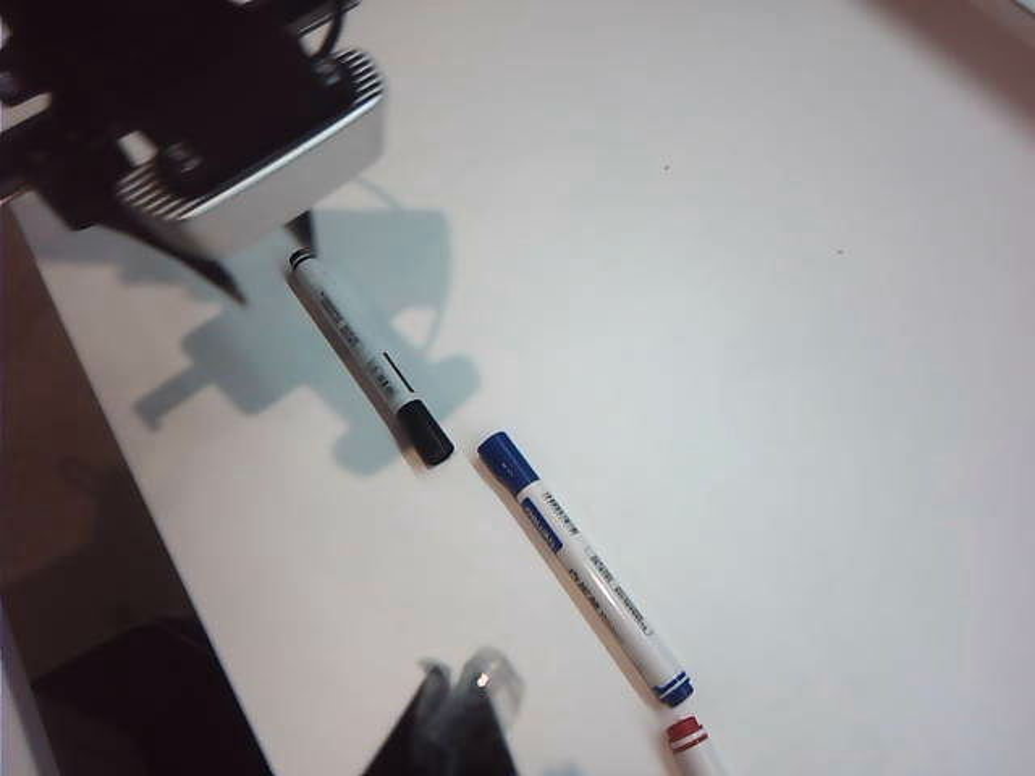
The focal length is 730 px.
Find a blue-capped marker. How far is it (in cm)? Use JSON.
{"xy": [605, 594], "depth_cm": 32.4}
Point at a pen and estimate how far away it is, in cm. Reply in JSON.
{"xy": [332, 299], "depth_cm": 38.7}
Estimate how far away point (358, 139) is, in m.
0.20
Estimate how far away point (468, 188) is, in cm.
44.6
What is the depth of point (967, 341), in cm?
41.9
